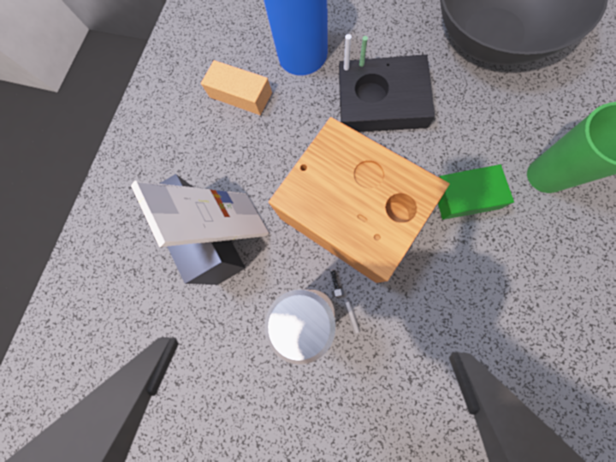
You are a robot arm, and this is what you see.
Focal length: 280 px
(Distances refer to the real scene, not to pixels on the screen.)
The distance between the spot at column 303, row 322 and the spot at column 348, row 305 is 13 cm.
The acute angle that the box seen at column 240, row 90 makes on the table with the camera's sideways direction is 24°.
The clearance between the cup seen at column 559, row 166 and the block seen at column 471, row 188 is 4 cm.
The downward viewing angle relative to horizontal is 77°.
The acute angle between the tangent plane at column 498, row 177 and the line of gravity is 90°.
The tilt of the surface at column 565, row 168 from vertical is 6°.
